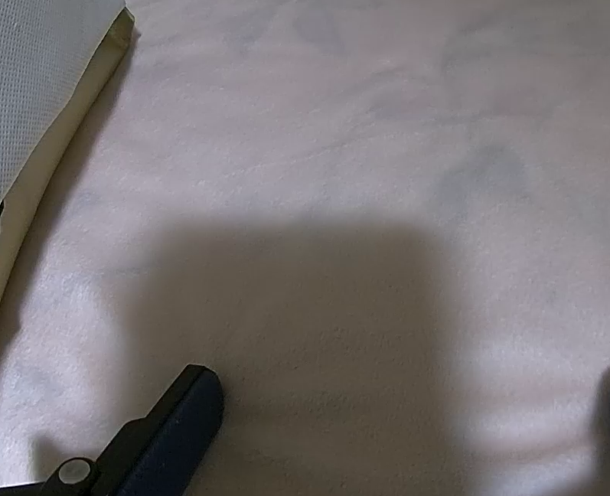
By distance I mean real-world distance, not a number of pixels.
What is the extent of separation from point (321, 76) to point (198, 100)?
0.05 metres

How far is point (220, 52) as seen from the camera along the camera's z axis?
0.709ft

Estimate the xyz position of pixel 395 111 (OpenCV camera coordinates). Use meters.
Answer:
(0.033, -0.051, 0.171)

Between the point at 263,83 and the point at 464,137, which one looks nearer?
the point at 464,137

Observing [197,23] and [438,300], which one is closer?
[438,300]

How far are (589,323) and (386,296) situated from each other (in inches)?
2.32

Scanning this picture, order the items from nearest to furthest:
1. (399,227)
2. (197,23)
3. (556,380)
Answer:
(556,380), (399,227), (197,23)

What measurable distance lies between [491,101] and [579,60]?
5.4 cm

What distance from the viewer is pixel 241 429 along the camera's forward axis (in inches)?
4.80

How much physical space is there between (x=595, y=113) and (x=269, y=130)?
0.417ft

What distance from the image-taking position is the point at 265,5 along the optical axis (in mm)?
235

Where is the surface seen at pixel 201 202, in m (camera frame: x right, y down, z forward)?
(-0.037, -0.016, 0.166)

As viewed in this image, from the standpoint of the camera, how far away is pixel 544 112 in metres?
0.16

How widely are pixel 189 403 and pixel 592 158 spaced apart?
150 millimetres

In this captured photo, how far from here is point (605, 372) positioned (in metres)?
0.11

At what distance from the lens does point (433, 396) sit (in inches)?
4.56

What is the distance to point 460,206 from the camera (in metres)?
0.14

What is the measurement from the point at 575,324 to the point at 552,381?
0.02 meters

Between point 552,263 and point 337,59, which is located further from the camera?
point 337,59

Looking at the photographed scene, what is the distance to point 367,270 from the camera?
0.14m

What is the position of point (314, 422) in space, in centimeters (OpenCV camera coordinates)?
(0.1, 4.5, 11.9)

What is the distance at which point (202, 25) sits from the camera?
9.31 inches

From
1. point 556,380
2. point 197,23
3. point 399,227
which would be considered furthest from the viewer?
point 197,23
